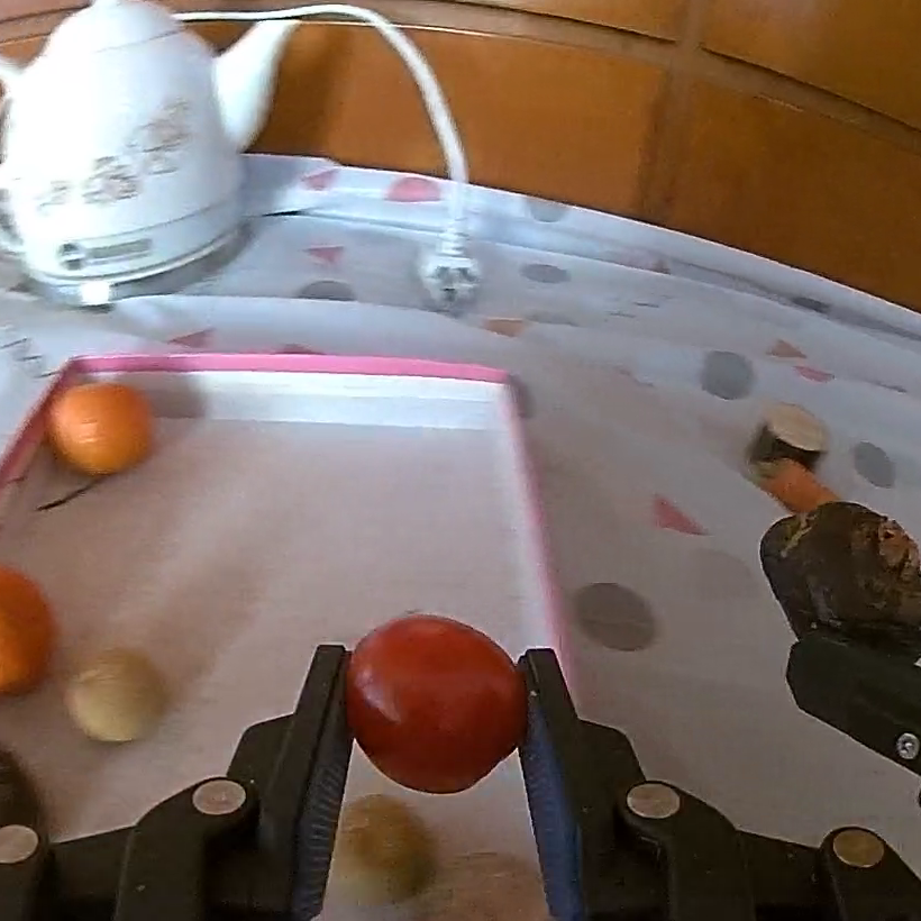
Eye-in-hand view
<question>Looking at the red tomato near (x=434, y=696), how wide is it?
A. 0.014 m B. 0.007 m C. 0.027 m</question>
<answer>C</answer>
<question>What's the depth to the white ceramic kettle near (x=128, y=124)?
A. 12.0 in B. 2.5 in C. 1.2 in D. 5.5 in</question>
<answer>A</answer>
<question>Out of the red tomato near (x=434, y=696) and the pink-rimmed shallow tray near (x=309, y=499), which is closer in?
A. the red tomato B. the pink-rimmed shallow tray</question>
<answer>A</answer>
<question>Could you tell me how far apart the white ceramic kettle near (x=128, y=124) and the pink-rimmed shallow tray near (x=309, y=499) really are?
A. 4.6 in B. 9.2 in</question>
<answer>B</answer>
